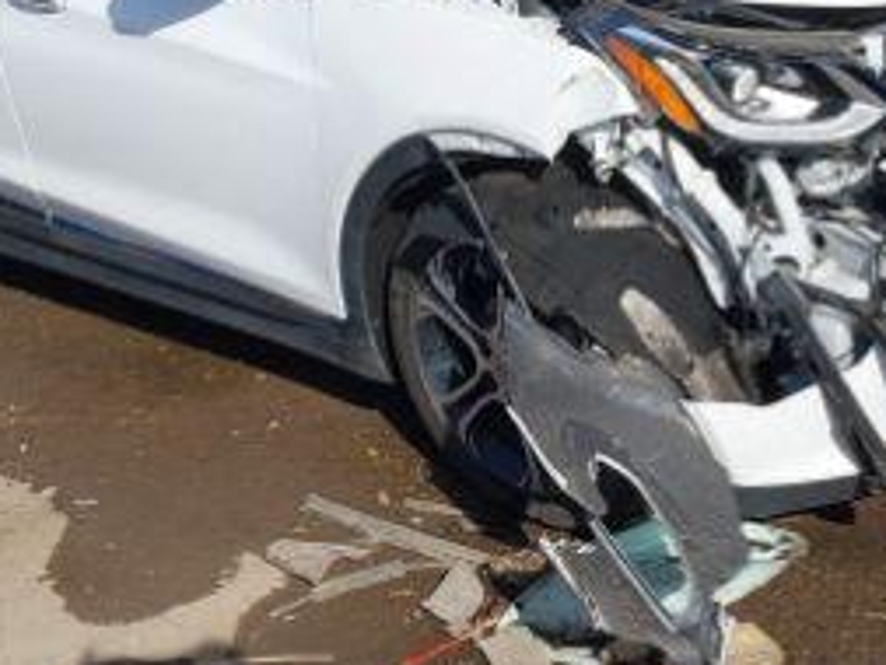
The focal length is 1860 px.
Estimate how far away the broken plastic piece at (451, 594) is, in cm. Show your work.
Edges: (478, 571), (440, 621)
Real span ≈ 12.8 cm
Span in the image = √((478 − 440)² + (621 − 571)²) = 63 px
Depth = focal length × real span / span in the image = 1860 × 12.8 / 63 = 377.9 cm
